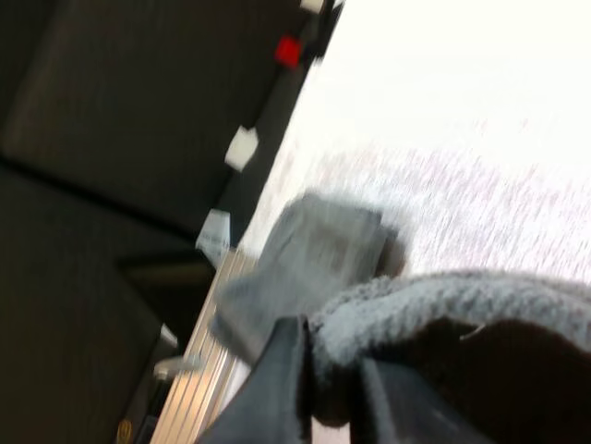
Work out how far the spot at (177, 354) is from the camera's viewpoint. Report lengths in inches. Answer in a sentence.
Answer: The spot at (177, 354) sits 43.5 inches from the camera.
Depth estimate for the spot at (295, 231), please. Report lengths in inches. Answer in a sentence.
Answer: The depth of the spot at (295, 231) is 19.1 inches.
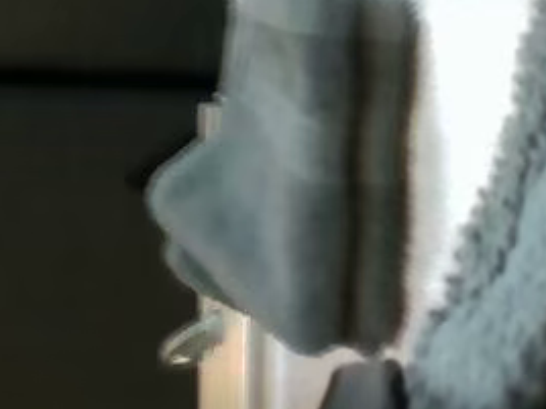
Work out how far the spot at (221, 167) is from the camera's viewpoint. Report lengths in inches. Answer in a sentence.
Answer: The spot at (221, 167) sits 21.6 inches from the camera.
Depth estimate for the spot at (23, 287), please. Report lengths in inches. Answer in a sentence.
Answer: The depth of the spot at (23, 287) is 47.9 inches.
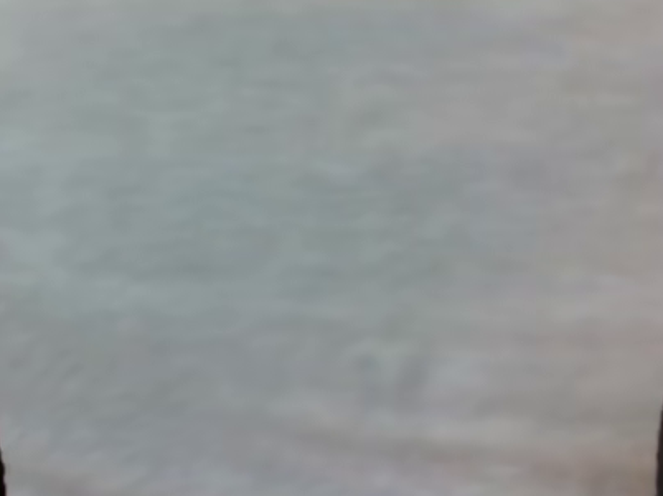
Work out how far the spot at (233, 386) is from the camera's viewpoint. Report lengths in inches. Answer in a sentence.
Answer: The spot at (233, 386) sits 15.8 inches from the camera.
Depth estimate for the spot at (231, 361), please. Report lengths in inches. Answer in a sentence.
Answer: The depth of the spot at (231, 361) is 15.9 inches.
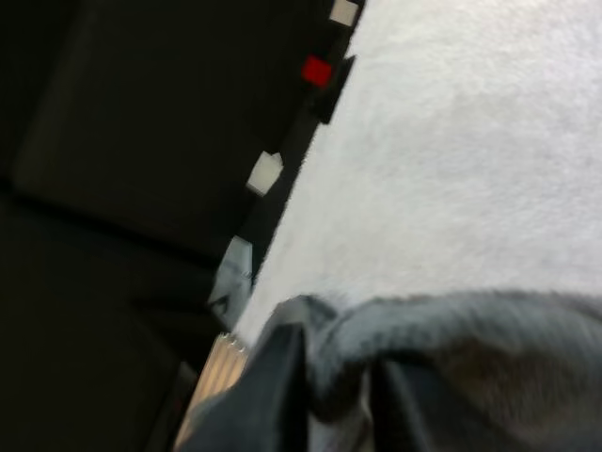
Work out how far the spot at (205, 136) is from the camera's viewpoint. Report lengths in inches. Answer in a sentence.
Answer: The spot at (205, 136) sits 40.8 inches from the camera.
Depth estimate for the spot at (541, 191), please. Report lengths in inches. Answer in a sentence.
Answer: The depth of the spot at (541, 191) is 13.4 inches.
